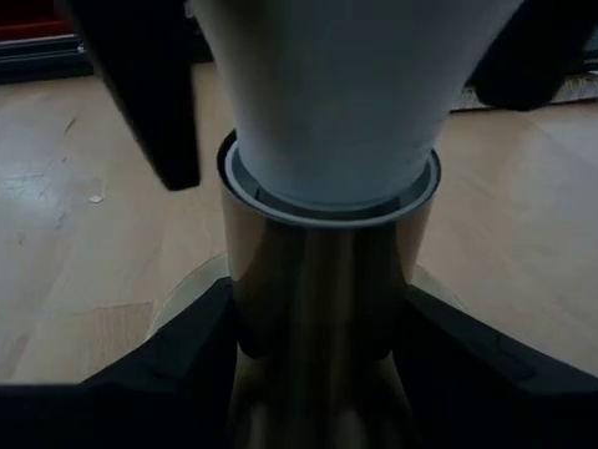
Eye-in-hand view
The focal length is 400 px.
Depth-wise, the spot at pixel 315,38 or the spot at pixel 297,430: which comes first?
the spot at pixel 315,38
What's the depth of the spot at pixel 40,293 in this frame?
6 in
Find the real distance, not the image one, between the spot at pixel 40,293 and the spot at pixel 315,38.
6 in
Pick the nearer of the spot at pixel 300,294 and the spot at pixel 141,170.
the spot at pixel 300,294
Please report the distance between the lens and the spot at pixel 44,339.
5 in
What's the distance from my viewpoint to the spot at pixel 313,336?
3 in
